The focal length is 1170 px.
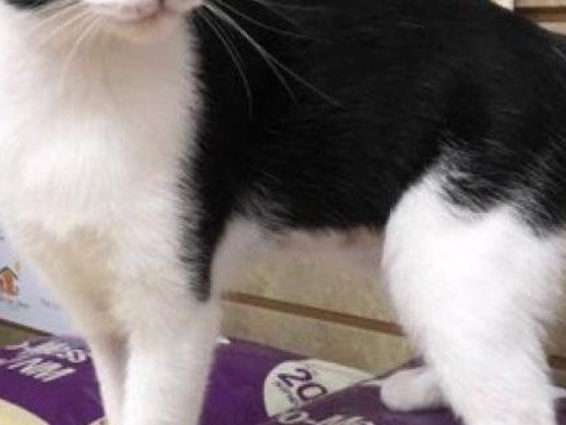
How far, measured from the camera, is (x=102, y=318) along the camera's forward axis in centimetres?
100

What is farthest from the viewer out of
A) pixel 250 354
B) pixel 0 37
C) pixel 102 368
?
pixel 250 354

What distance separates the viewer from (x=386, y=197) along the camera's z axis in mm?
934

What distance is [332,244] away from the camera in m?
1.05

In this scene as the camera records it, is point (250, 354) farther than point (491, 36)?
Yes

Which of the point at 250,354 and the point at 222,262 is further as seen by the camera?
the point at 250,354

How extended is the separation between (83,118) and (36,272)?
0.63 feet

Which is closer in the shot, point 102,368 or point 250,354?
point 102,368

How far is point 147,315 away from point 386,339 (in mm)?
551

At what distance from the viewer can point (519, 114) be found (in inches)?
35.0

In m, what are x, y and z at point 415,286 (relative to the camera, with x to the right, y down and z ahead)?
(0.10, 0.06, 0.89)

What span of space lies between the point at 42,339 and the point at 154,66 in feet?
2.39

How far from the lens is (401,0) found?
95 cm

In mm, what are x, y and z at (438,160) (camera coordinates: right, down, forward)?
(121, -40, 908)

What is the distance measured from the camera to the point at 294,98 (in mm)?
945

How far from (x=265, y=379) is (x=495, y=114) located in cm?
52

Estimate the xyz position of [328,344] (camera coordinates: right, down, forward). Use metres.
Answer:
(0.06, 0.17, 1.47)

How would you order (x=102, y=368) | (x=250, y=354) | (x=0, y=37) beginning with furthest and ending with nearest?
1. (x=250, y=354)
2. (x=102, y=368)
3. (x=0, y=37)

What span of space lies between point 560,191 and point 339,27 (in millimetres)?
224

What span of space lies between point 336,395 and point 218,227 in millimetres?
340

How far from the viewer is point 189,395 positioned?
934 millimetres

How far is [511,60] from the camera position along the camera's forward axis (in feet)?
2.97

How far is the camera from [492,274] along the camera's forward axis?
2.81 feet
